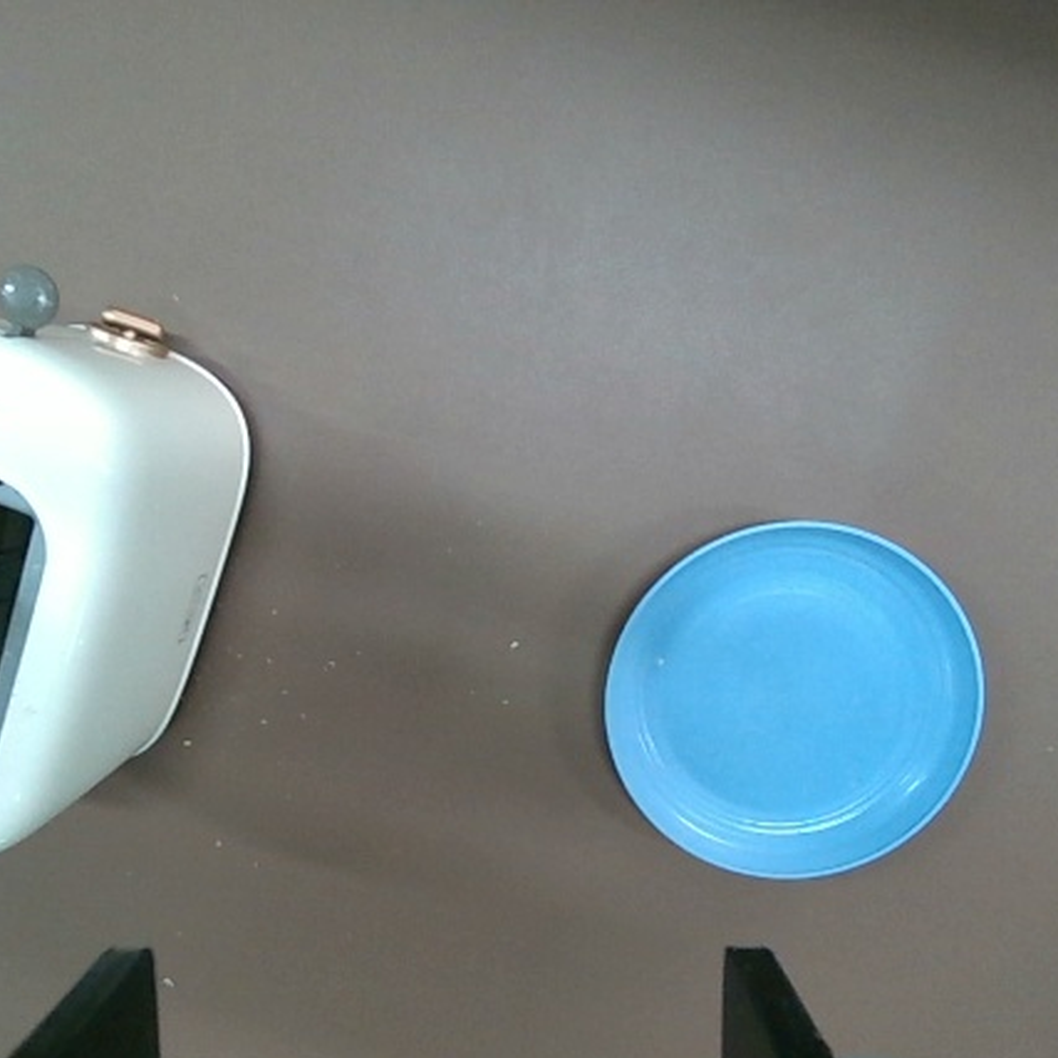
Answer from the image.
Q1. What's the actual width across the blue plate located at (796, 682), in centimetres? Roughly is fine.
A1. 20 cm

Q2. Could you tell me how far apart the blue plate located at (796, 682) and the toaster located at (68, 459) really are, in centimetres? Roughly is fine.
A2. 38 cm

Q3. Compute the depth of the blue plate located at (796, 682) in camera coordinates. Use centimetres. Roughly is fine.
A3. 53 cm

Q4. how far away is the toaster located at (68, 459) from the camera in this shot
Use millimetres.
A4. 364 mm

